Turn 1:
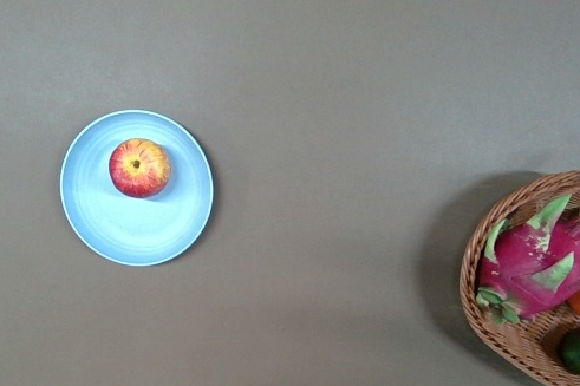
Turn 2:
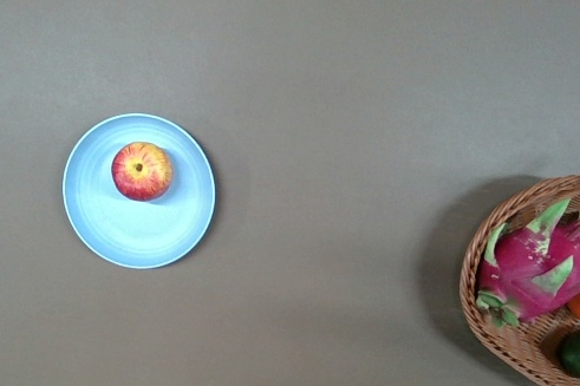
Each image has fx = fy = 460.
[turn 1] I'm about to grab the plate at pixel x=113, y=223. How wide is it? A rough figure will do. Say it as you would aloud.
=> twenty centimetres
